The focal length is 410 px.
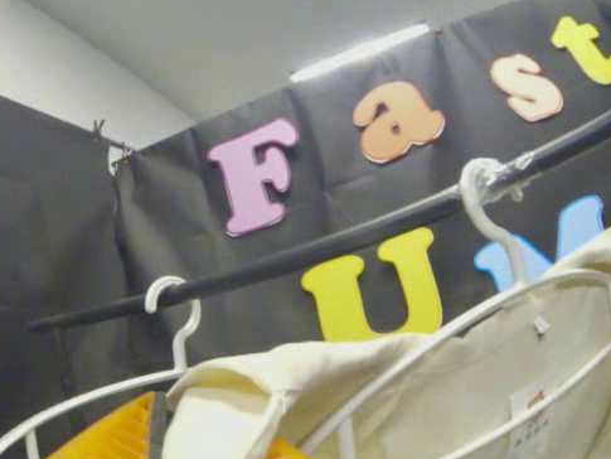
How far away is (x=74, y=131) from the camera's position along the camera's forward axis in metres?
1.266

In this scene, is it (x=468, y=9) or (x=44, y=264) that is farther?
(x=468, y=9)

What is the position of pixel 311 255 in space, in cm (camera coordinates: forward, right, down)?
(29.3, 0.5, 2.1)

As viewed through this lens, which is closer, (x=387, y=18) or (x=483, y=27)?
(x=483, y=27)

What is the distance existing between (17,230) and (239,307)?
634 millimetres

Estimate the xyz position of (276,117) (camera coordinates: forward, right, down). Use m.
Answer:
(1.223, -0.080, -0.394)

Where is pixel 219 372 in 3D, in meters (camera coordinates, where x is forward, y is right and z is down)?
(0.137, -0.027, 0.060)

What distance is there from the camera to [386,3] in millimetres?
2216

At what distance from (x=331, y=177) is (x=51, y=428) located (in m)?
1.029

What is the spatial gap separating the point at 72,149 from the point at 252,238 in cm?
74.8

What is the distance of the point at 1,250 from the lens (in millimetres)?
761

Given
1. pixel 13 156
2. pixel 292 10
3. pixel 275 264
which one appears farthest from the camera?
pixel 292 10

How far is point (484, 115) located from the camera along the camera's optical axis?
104.7 centimetres

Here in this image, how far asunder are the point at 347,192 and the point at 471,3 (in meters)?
2.249

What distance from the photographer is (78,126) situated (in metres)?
1.422

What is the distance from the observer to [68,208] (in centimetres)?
106.1

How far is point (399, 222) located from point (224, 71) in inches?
101.40

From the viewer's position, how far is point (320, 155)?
1.152 m

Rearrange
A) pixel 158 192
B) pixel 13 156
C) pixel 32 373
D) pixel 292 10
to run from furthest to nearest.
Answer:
pixel 292 10, pixel 158 192, pixel 13 156, pixel 32 373

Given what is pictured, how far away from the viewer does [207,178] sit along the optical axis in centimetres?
120.2

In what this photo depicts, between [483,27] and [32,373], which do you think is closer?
[32,373]

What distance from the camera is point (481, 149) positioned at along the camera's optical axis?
3.351 ft

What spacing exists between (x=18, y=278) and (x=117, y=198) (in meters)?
0.581
